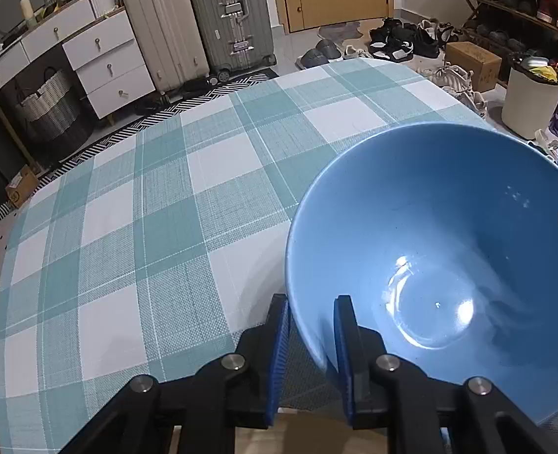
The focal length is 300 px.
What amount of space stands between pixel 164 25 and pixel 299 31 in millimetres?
1246

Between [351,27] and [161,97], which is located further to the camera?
[351,27]

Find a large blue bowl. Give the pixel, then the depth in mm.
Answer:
[449,256], 196 mm

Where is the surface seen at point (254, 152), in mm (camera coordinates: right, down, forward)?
(-30, -90, 353)

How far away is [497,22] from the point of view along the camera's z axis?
1077 mm

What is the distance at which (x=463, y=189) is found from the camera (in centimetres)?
18.4

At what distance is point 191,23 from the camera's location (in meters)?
1.256

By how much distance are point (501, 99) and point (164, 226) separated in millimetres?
1711

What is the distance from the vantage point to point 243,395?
0.227ft

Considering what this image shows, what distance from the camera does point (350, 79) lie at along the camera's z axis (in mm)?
416

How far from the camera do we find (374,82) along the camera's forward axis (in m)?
0.405

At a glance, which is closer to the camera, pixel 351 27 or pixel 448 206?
pixel 448 206

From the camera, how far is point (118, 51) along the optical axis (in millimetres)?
1195

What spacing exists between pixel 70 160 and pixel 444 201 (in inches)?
72.38

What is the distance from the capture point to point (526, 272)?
6.17 inches

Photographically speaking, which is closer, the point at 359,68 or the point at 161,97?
the point at 359,68

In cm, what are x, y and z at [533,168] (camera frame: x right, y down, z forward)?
(16.8, -3.9, 14.3)

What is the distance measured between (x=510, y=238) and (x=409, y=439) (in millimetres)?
190

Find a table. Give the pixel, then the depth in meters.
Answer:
(164, 221), 0.314 meters
